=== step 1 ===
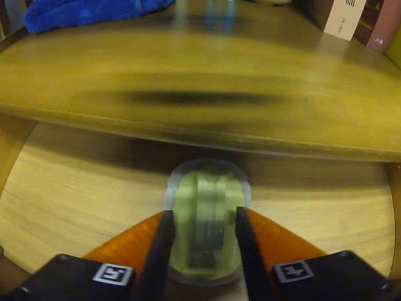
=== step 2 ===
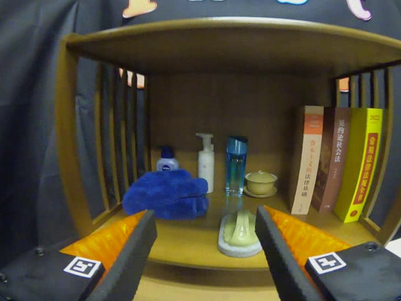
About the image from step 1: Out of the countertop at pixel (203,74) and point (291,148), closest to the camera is point (291,148).
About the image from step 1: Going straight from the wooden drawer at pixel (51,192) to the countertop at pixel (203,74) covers 7.3 in.
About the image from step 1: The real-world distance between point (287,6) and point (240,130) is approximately 13.4 in.
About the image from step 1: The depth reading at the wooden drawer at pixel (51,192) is 6.7 in.
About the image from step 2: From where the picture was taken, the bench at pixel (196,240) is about 14.7 in away.
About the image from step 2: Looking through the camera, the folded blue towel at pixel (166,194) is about 17.6 in away.
